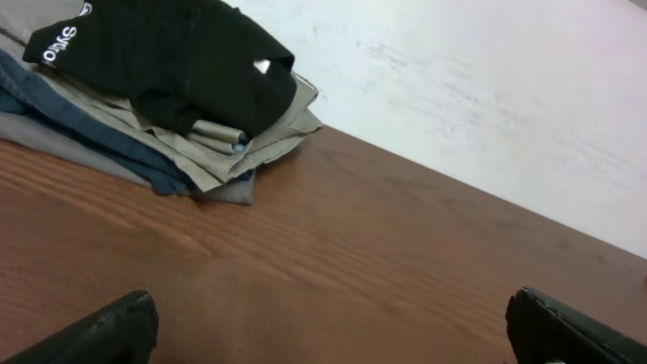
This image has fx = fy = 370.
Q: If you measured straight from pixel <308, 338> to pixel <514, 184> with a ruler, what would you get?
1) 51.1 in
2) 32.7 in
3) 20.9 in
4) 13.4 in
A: 3
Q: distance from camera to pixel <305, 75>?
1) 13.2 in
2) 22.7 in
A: 2
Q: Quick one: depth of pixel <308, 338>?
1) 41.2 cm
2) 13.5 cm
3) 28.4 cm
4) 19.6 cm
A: 3
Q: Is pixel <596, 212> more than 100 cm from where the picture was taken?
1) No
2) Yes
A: 1
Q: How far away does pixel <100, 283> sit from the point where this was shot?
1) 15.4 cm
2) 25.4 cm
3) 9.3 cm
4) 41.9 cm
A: 2
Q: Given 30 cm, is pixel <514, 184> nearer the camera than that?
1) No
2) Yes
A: 1
